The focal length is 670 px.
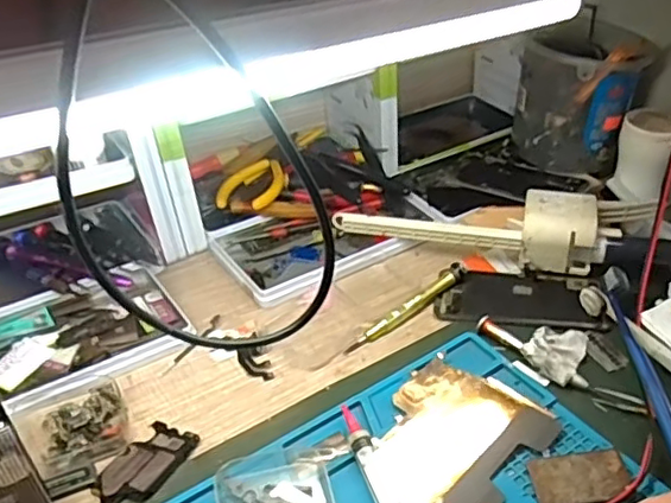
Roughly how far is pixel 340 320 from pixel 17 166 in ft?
0.81

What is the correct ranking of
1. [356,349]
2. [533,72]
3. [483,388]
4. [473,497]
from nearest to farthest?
[473,497] < [483,388] < [356,349] < [533,72]

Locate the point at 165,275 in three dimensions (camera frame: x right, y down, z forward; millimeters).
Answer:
(-137, 23, 586)

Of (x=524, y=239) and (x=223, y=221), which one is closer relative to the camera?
(x=524, y=239)

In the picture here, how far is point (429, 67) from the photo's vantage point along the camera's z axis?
2.680ft

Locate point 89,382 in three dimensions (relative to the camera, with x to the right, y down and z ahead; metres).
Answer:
(-0.161, 0.090, 0.472)

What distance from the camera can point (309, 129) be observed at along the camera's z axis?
707mm

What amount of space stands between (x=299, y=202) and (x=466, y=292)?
0.18 metres

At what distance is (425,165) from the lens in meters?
0.70

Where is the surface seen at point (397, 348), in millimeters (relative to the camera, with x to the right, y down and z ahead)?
(47, 73, 499)

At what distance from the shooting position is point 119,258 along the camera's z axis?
56.9 centimetres

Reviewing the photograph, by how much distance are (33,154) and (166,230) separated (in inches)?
4.07

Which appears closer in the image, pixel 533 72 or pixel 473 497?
pixel 473 497

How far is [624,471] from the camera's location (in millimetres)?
380

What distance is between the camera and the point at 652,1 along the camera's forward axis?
0.63 meters

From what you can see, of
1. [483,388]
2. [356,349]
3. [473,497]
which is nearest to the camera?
[473,497]

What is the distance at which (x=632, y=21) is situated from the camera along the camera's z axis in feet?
2.15

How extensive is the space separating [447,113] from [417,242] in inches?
11.94

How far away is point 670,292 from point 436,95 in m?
0.41

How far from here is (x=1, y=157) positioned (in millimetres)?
509

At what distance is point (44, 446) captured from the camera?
44.0cm

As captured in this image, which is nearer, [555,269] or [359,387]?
[359,387]

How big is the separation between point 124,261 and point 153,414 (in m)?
0.15
